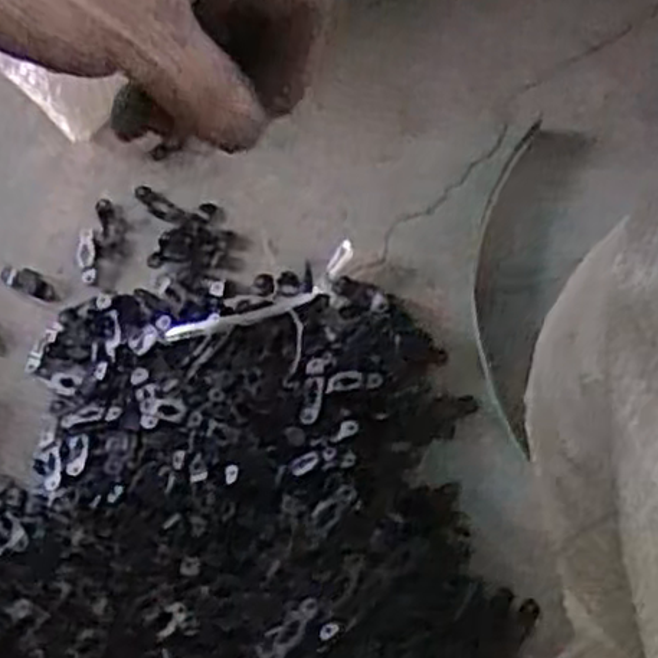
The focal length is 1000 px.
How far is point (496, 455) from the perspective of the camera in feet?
2.139

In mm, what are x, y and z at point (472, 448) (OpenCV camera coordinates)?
(95, 78, 650)

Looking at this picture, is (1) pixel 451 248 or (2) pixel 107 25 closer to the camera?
(2) pixel 107 25

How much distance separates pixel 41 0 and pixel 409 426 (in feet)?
1.280

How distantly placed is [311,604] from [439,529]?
0.092 m

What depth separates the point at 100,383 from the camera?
2.208 ft

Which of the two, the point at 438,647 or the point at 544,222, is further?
the point at 544,222

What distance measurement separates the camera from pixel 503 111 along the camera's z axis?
0.752 meters

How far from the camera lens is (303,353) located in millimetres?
660

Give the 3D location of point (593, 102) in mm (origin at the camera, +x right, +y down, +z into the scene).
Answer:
(198, -169, 740)

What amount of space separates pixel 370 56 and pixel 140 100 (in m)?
0.425

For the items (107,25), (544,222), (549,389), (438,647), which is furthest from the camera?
(544,222)

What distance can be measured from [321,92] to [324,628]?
1.301ft

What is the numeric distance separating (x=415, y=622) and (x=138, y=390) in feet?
0.764

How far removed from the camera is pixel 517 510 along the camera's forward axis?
63.1 cm

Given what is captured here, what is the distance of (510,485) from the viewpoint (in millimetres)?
644

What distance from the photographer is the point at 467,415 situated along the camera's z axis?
0.659m

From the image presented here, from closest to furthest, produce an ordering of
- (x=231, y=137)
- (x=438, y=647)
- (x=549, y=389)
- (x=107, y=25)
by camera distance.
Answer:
1. (x=107, y=25)
2. (x=231, y=137)
3. (x=549, y=389)
4. (x=438, y=647)

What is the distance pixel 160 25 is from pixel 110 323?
1.286ft

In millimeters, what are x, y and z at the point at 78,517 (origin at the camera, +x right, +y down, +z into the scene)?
(-156, 118, 629)

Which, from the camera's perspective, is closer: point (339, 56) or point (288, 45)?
point (288, 45)

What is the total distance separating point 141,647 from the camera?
0.601 m

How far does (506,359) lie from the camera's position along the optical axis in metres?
0.680
